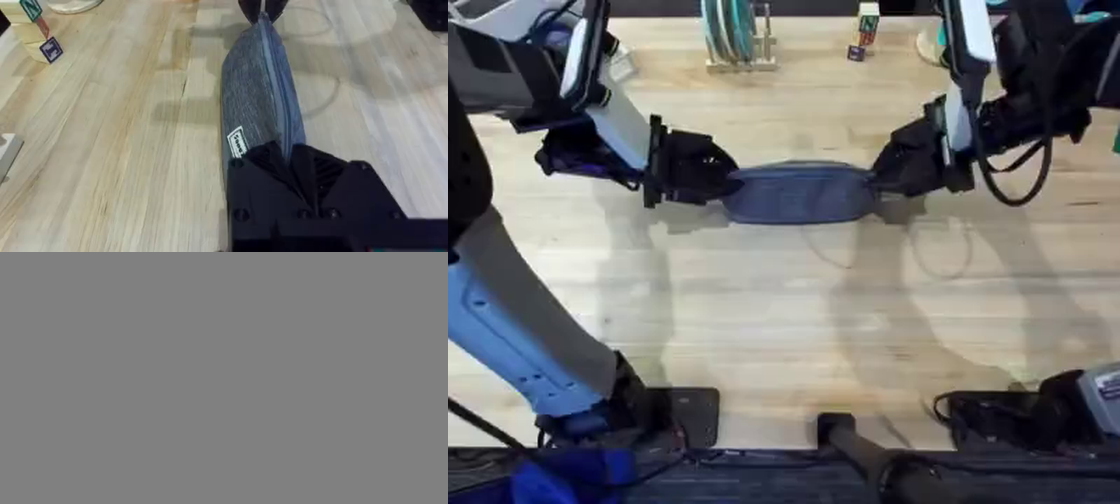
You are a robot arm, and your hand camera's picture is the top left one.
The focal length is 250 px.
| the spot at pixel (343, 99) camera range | 32.8 centimetres |
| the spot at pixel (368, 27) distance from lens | 42.2 centimetres |
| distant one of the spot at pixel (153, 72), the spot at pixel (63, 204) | The spot at pixel (153, 72) |
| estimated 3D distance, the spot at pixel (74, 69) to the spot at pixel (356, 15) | 46.5 centimetres |
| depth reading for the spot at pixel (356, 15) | 44.1 centimetres |
